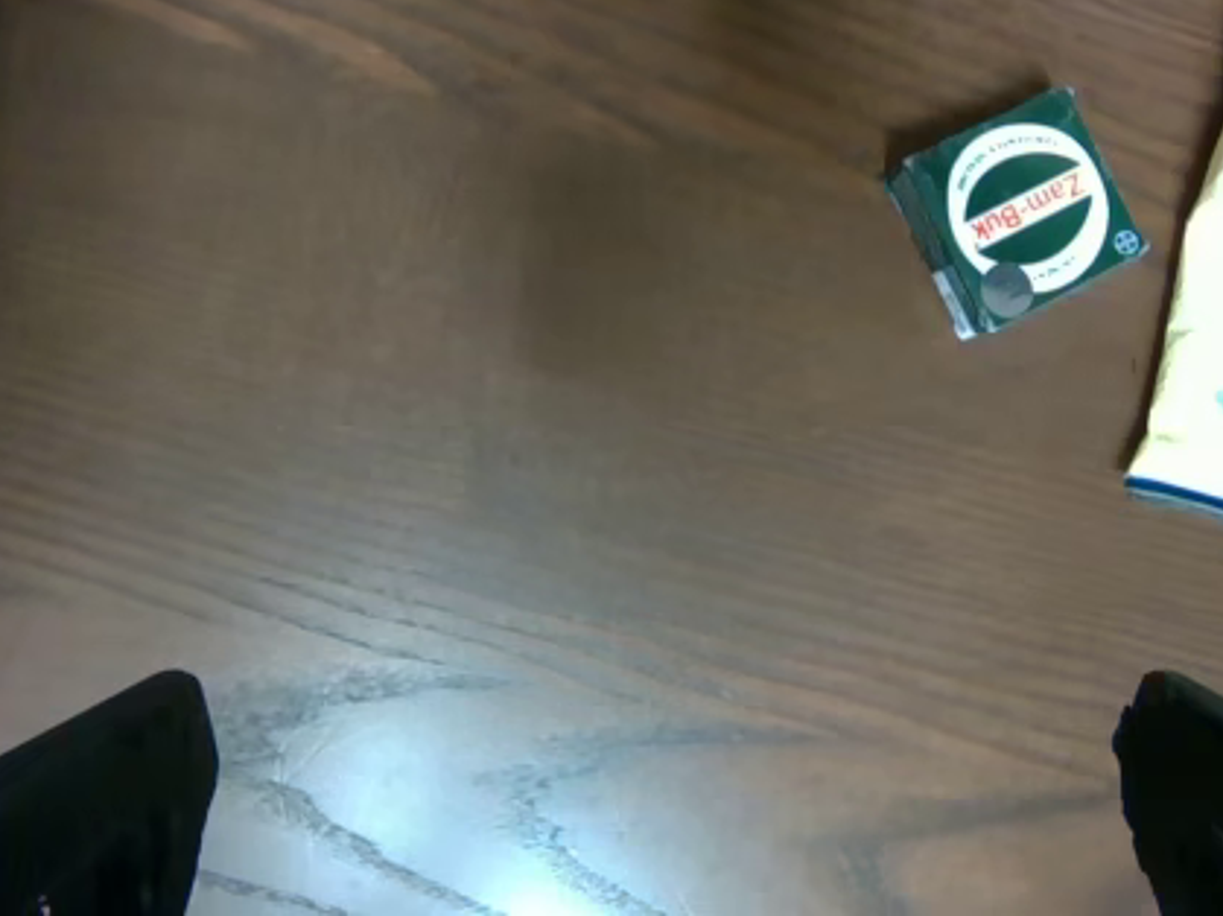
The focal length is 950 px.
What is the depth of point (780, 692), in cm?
31.0
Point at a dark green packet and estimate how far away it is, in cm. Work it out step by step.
Pixel: (1005, 196)
Edges: (925, 257), (1105, 167)
Apparent size = sqrt((1105 - 925)**2 + (257 - 167)**2) = 201 px
Physical size ~ 6.4 cm
Depth = focal length * physical size / apparent size = 950 * 6.4 / 201 = 30.2 cm
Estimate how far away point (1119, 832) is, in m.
0.319
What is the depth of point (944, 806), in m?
0.313
